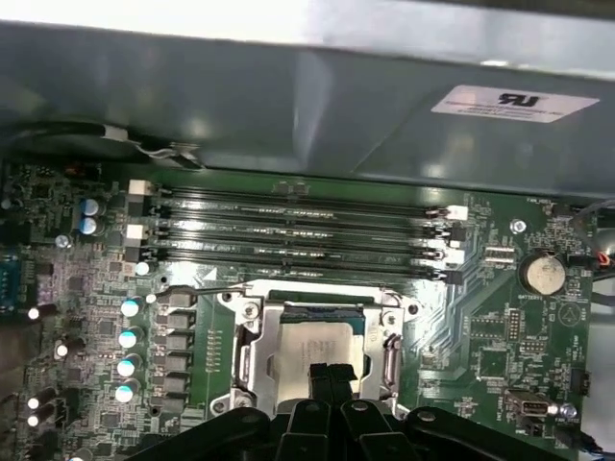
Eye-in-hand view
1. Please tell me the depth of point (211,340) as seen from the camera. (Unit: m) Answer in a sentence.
Point (211,340) has a depth from the camera of 0.19 m.
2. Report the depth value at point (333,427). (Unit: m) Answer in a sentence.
Relative to the camera, point (333,427) sits at a depth of 0.11 m.
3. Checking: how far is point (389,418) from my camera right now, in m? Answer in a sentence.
From where the picture was taken, point (389,418) is about 0.11 m away.
